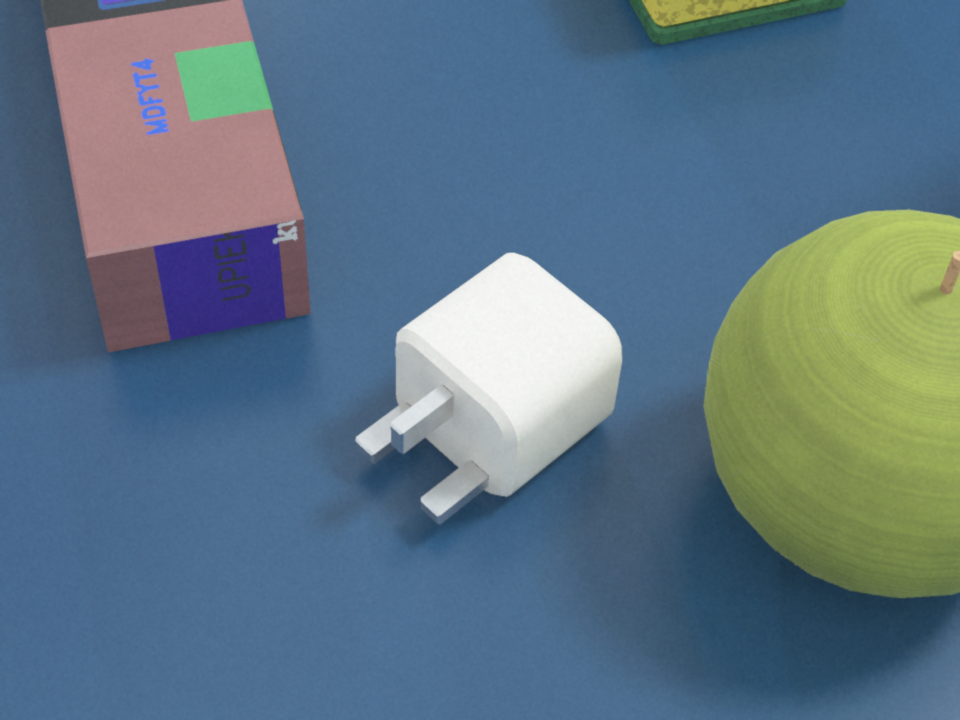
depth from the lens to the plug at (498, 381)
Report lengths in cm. 36.7
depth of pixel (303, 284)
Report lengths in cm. 41.1
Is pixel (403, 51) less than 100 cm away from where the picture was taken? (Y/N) Y
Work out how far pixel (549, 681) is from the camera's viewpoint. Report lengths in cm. 36.3
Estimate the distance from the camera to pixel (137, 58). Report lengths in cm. 42.1
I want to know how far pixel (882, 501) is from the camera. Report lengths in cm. 32.8
